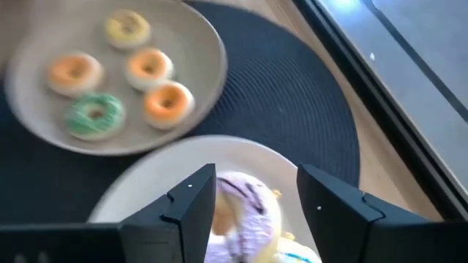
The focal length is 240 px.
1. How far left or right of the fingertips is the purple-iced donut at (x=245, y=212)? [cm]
left by 0.6 centimeters
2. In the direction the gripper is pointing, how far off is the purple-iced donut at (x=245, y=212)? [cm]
3.2 centimeters
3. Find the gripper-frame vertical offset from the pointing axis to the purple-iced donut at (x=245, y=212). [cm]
down by 4.8 centimeters
